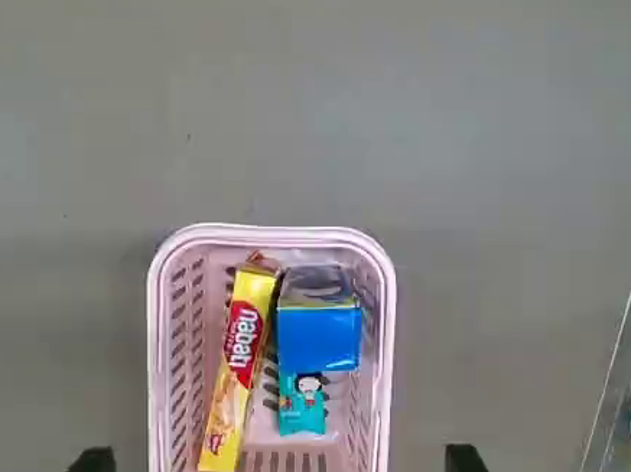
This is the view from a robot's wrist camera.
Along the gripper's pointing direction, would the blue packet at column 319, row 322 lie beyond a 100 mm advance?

Yes

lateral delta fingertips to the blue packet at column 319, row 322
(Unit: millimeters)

That's 10 mm to the right.

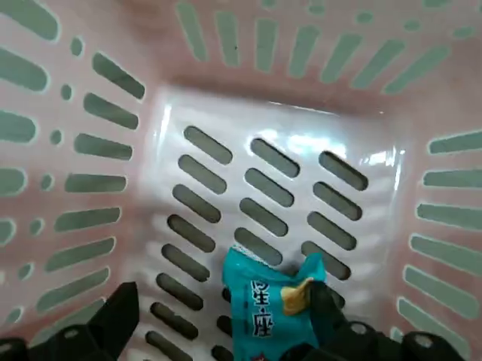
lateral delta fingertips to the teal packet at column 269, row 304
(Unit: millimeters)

That's 23 mm to the right.

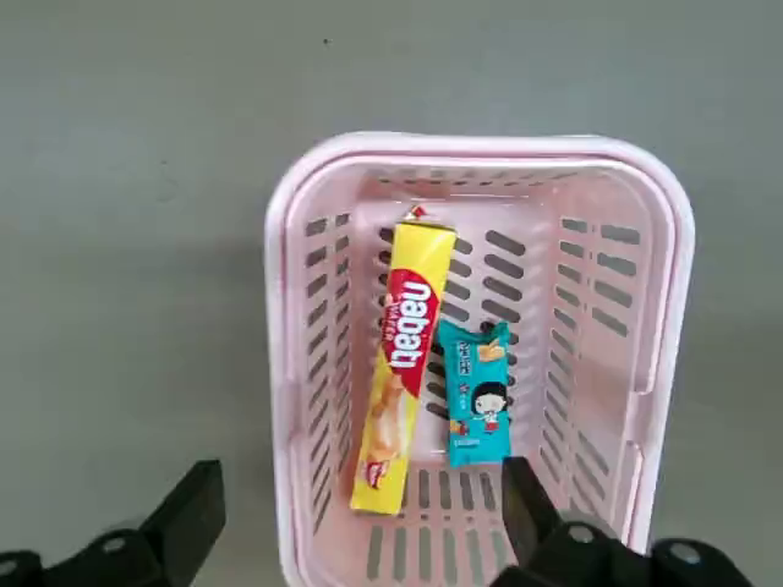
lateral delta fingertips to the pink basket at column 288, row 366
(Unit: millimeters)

That's 45 mm to the left.

